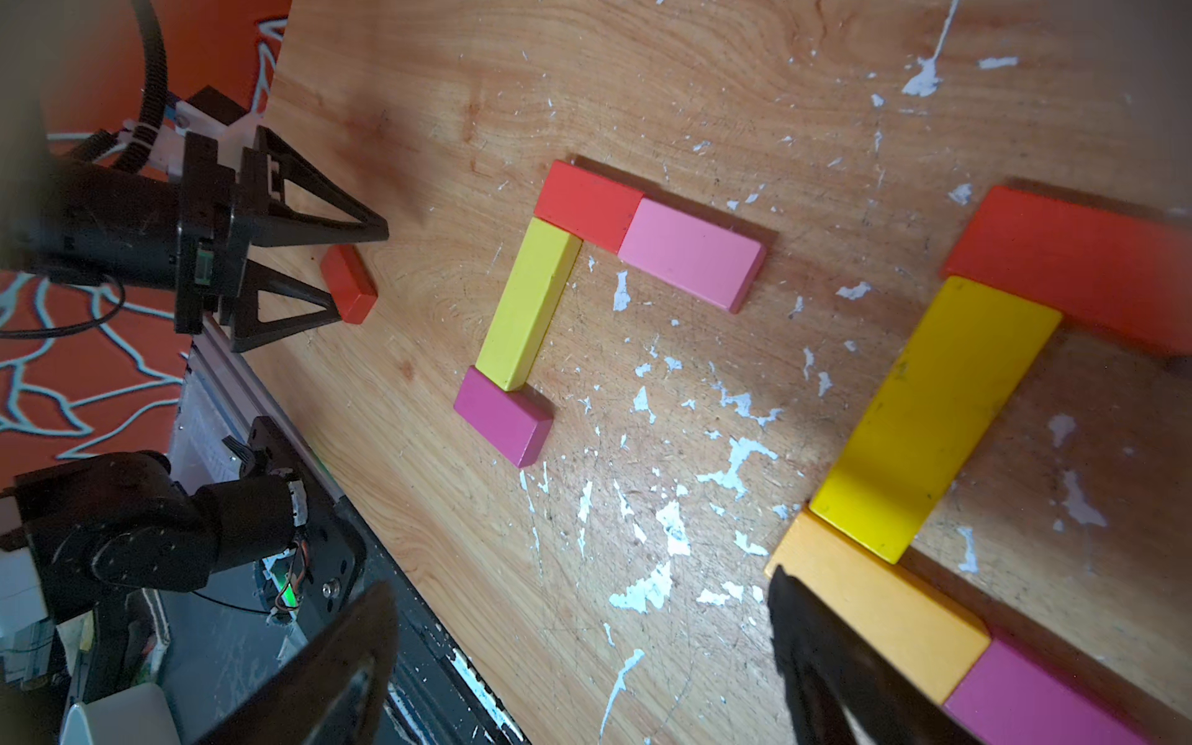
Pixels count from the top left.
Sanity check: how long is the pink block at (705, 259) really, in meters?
about 0.062 m
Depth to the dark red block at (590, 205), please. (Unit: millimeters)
about 214 mm
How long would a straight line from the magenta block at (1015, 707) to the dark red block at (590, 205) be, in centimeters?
about 23.1 cm
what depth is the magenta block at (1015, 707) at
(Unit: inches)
about 5.0 in
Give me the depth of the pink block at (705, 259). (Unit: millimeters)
about 182 mm
